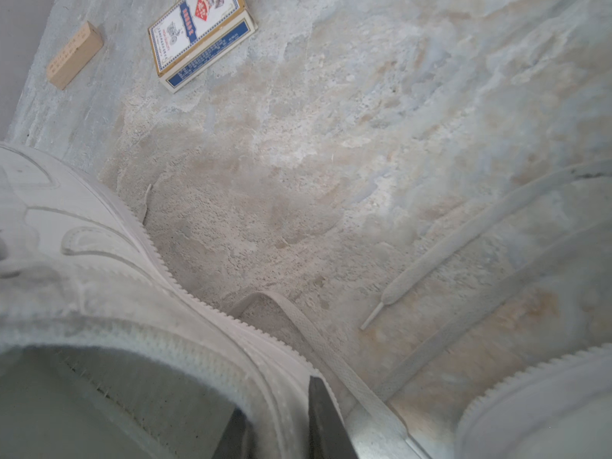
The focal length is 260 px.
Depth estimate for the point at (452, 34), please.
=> 16.6 cm.
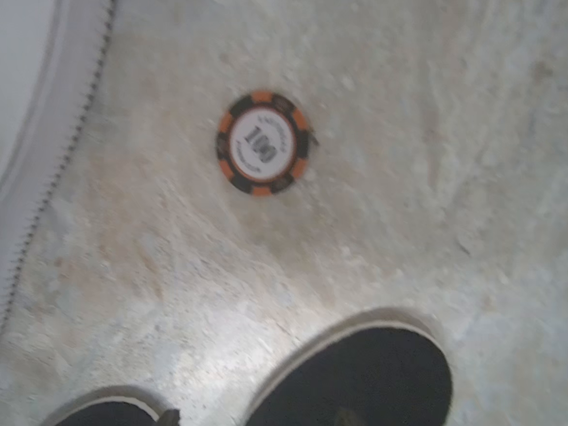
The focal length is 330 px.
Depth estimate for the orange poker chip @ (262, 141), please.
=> 14.3 cm.
